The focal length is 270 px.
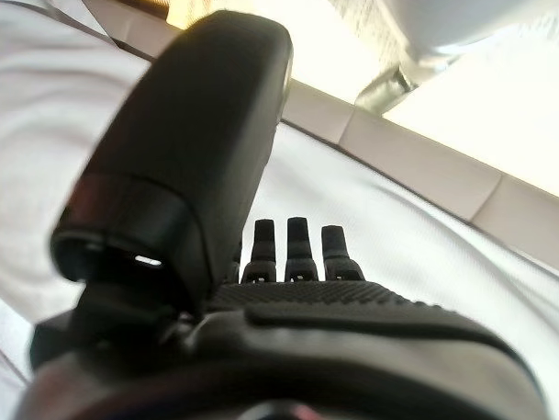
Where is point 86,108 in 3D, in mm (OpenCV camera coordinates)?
(-304, -160, 421)

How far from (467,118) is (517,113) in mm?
77

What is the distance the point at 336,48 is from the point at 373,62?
0.091 meters

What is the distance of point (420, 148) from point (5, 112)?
675 mm

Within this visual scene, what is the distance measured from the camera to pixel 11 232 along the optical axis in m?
0.504

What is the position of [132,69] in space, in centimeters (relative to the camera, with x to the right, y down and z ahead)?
(-25.0, -23.9, 46.0)

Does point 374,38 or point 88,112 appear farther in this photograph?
point 374,38

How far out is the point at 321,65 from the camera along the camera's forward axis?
69.3 cm

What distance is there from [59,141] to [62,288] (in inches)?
11.08

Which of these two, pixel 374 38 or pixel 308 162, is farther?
pixel 374 38

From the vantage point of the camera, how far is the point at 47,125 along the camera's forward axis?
42.1cm

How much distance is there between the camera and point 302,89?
47.8 cm

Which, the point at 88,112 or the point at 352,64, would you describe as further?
the point at 352,64

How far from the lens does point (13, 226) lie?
0.495m

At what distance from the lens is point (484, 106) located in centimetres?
55.9

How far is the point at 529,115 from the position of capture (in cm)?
53.9

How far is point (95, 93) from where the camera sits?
430mm

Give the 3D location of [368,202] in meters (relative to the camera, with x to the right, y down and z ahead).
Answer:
(0.120, -0.010, 0.387)

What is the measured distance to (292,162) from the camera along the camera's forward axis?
0.409 metres

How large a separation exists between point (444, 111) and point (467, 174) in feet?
0.726

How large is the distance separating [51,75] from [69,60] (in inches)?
1.60
